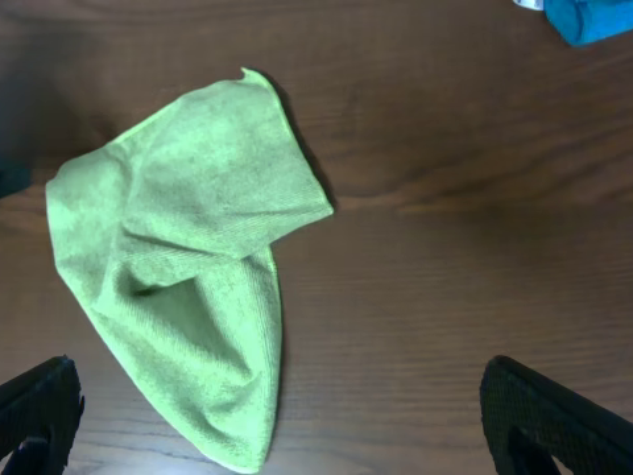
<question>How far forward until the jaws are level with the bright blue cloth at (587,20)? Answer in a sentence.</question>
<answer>The remaining forward travel before the fingers are even with the bright blue cloth is 28.8 centimetres.</answer>
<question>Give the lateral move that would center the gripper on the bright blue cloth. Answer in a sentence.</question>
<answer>Measured sideways from the fingers, the position of the bright blue cloth is 23.4 centimetres right.</answer>
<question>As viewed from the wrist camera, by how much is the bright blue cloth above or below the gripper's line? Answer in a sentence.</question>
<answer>The up/down move of the end effector in its own frame that lines it up with the bright blue cloth is 8.6 centimetres up.</answer>
